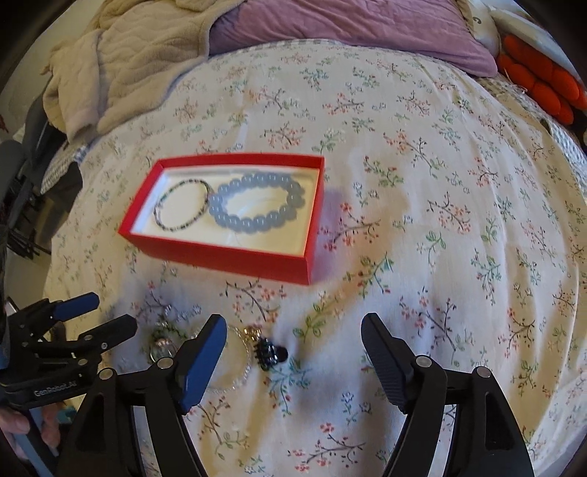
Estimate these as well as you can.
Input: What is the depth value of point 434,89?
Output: About 243 millimeters.
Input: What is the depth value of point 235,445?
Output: About 136 millimeters.
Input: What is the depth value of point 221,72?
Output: About 303 millimeters.
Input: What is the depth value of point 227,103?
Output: About 292 millimeters.
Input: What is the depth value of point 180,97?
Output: About 307 millimeters.
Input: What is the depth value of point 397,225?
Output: About 192 millimeters.
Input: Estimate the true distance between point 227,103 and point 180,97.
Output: About 120 millimeters.
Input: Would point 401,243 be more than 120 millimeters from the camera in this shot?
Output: Yes.
